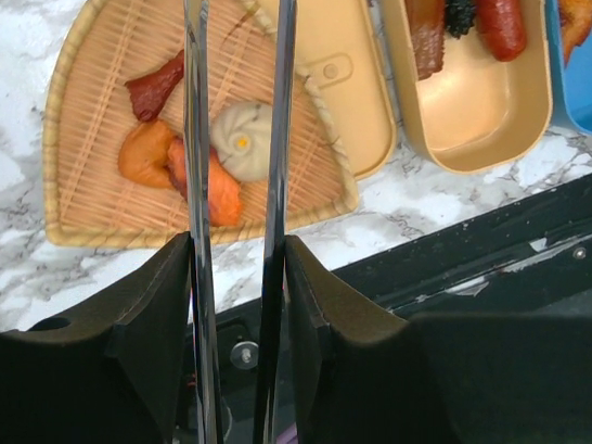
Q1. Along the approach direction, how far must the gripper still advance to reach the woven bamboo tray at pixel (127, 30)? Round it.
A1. Approximately 8 inches.

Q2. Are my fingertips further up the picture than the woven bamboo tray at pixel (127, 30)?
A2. No.

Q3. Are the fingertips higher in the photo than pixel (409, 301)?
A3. Yes.

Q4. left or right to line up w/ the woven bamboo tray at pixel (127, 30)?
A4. Left.

